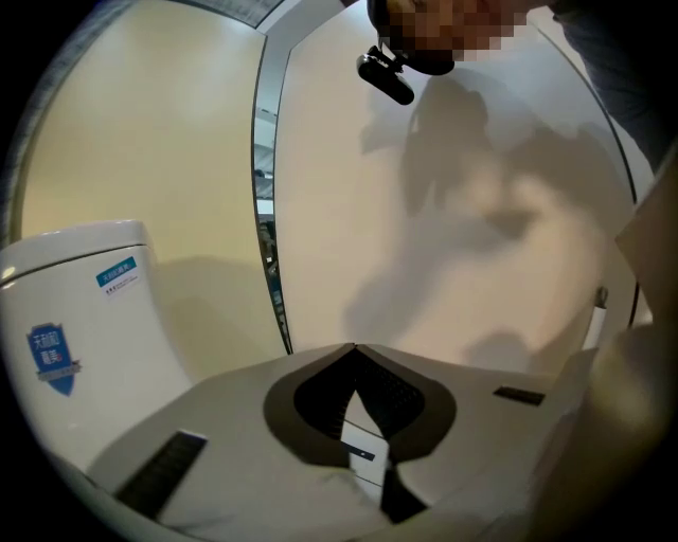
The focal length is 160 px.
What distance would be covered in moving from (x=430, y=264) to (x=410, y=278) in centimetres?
4.3

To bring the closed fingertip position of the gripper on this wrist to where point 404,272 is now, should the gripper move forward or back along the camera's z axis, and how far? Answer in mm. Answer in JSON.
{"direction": "forward", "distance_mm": 162}

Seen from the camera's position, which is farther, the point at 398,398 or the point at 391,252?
the point at 391,252

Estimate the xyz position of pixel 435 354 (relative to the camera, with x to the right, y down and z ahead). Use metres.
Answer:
(0.169, 0.152, 0.244)

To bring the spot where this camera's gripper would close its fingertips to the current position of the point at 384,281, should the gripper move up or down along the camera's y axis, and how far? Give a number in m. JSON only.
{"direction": "up", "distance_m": 0.032}

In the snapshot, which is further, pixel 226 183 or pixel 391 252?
pixel 226 183

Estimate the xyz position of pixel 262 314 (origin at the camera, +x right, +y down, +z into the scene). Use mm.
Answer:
(-254, 143, 467)

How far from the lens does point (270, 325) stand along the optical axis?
490 mm

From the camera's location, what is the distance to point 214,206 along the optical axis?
346 mm

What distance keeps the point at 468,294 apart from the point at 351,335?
0.264 metres

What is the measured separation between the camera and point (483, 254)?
190mm

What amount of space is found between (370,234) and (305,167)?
0.903 feet

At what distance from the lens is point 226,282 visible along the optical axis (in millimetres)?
380

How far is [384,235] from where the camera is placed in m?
0.287

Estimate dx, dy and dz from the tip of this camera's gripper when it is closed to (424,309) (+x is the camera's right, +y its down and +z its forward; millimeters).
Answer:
(134, 15, 145)

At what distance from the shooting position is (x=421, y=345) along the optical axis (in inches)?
10.29

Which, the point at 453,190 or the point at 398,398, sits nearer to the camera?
the point at 398,398

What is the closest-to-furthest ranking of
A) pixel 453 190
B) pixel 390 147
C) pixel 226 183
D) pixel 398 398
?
pixel 398 398 → pixel 453 190 → pixel 390 147 → pixel 226 183

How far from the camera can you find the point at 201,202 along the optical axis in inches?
12.49

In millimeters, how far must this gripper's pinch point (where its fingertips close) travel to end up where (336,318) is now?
288

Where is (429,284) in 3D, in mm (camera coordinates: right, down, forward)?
(145, 24, 246)

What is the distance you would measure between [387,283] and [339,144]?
333mm

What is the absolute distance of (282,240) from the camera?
0.478 m

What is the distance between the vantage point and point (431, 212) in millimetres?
230

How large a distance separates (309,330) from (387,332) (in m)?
0.255

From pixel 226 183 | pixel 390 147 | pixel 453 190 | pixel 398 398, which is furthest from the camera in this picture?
pixel 226 183

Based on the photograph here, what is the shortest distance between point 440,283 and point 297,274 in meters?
0.366
